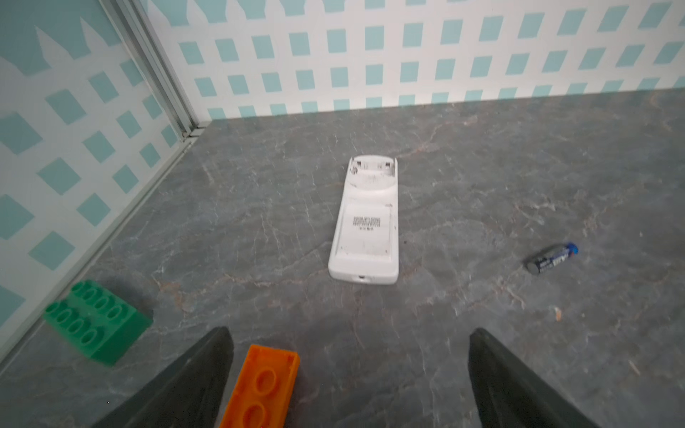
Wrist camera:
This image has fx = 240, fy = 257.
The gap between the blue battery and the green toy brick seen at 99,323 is 286 mm.
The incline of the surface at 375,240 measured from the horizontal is 3°.
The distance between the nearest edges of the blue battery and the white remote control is 101 mm.
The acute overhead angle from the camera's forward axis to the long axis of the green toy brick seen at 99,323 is 60°.
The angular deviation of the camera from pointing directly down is 44°.
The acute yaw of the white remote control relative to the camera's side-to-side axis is 81°.
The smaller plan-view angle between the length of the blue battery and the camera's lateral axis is 21°.
